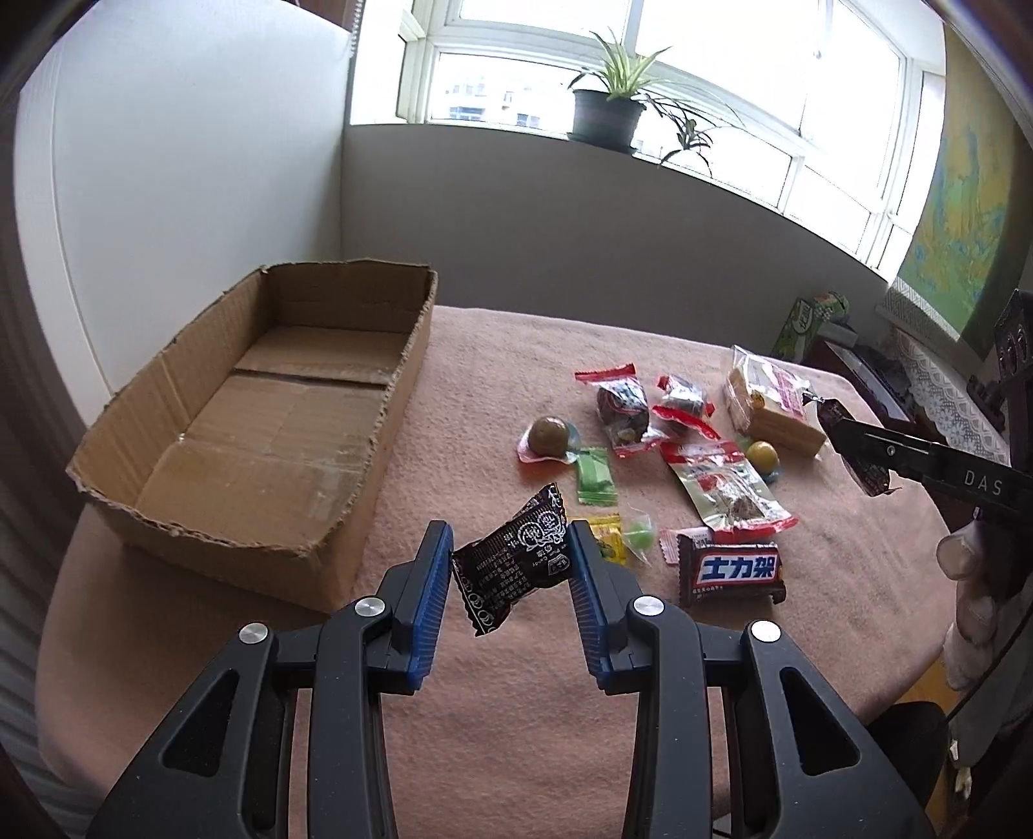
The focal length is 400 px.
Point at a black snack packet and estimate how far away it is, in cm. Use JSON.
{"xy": [513, 568], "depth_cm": 10.9}
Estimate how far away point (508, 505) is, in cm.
21.3
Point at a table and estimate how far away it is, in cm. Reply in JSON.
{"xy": [516, 742], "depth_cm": 12.1}
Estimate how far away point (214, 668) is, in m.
0.051
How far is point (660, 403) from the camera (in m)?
0.264
